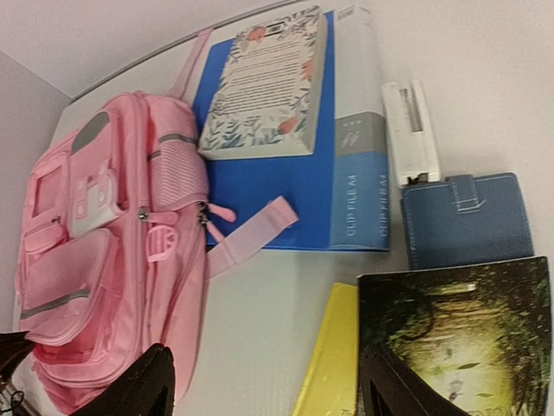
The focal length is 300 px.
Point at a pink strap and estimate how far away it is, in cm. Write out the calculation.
Pixel: (251, 232)
Edges: (238, 227), (258, 252)
Span in pixels = √((258 - 238)² + (252 - 227)²) = 32 px
Real span ≈ 3.0 cm
Distance = focal length · real span / span in pixels = 300 · 3.0 / 32 = 28.1 cm
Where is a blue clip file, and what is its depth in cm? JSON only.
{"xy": [351, 173], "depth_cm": 25.2}
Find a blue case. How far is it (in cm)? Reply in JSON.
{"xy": [467, 218], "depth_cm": 19.4}
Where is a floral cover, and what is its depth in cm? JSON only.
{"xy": [264, 81], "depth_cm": 30.9}
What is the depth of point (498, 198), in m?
0.187
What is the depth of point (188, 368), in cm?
26.7
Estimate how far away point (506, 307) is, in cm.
15.5
